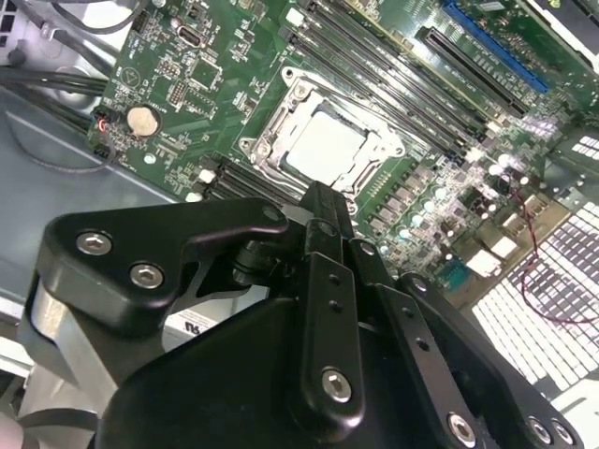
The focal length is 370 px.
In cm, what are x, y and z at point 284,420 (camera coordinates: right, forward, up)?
(-0.2, 6.1, -3.3)

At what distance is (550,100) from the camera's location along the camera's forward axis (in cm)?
25.8

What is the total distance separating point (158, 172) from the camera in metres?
0.275

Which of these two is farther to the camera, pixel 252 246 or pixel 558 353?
pixel 558 353

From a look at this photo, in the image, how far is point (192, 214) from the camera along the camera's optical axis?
0.309 ft

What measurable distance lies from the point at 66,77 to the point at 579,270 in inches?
14.27

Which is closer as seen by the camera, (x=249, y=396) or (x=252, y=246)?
(x=249, y=396)

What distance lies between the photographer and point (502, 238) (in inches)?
10.89

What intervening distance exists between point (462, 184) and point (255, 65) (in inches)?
6.99

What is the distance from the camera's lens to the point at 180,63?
9.47 inches

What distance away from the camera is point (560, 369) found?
21.6 centimetres

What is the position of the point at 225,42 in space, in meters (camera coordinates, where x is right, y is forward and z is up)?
(-0.047, 0.235, 0.115)

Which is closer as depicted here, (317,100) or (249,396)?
(249,396)

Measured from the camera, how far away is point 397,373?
7.8cm

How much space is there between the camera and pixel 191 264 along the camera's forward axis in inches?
3.69

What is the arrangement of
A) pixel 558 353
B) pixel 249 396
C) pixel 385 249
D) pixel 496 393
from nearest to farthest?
pixel 249 396 → pixel 496 393 → pixel 558 353 → pixel 385 249

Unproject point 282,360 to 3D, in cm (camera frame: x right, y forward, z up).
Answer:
(-0.3, 7.2, -2.7)

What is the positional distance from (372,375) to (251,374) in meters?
0.027

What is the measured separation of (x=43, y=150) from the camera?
23.8cm

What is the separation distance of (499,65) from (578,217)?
0.387 feet

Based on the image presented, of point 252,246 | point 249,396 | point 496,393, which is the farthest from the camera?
point 252,246

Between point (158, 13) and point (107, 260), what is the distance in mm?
215

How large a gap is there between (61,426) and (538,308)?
0.355m
